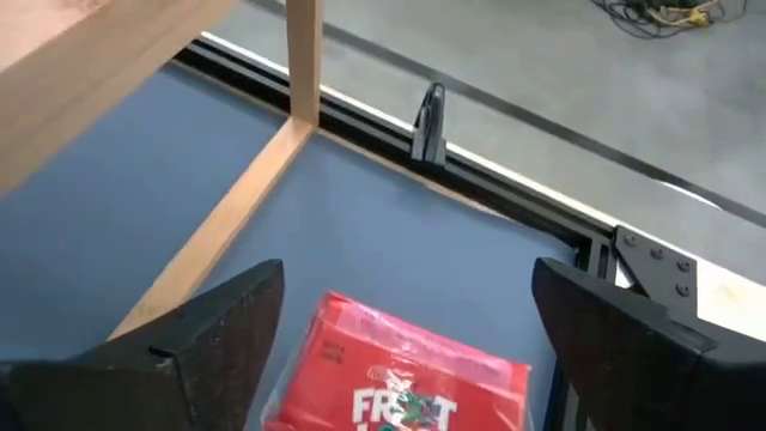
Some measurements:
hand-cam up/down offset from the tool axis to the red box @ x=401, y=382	Down by 1.2 inches.
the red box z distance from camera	4.4 inches.
